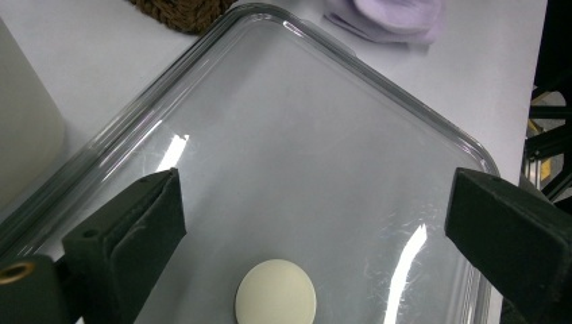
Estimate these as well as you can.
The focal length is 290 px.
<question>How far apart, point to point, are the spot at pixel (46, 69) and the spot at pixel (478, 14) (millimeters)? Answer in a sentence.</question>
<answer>As the crow flies, the spot at pixel (46, 69) to the spot at pixel (478, 14) is 326 mm.</answer>
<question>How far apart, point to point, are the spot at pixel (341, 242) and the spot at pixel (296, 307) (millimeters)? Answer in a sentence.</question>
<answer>As the crow flies, the spot at pixel (341, 242) to the spot at pixel (296, 307) is 39 mm.</answer>
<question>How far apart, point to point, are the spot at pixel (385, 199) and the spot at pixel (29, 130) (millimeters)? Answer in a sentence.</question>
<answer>As the crow flies, the spot at pixel (385, 199) to the spot at pixel (29, 130) is 158 mm.</answer>
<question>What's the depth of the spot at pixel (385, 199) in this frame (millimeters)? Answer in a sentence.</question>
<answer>The spot at pixel (385, 199) has a depth from the camera of 163 mm.</answer>
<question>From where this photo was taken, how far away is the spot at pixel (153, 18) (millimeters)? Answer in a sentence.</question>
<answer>The z-distance from the camera to the spot at pixel (153, 18) is 159 mm.</answer>
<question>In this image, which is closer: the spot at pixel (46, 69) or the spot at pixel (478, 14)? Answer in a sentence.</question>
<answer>For the spot at pixel (46, 69) versus the spot at pixel (478, 14), closer to the camera is the spot at pixel (46, 69).</answer>
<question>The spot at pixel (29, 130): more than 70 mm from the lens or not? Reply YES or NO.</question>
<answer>YES</answer>
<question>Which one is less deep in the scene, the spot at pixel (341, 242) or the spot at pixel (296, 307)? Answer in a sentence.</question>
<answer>Out of the spot at pixel (341, 242) and the spot at pixel (296, 307), closest to the camera is the spot at pixel (296, 307).</answer>
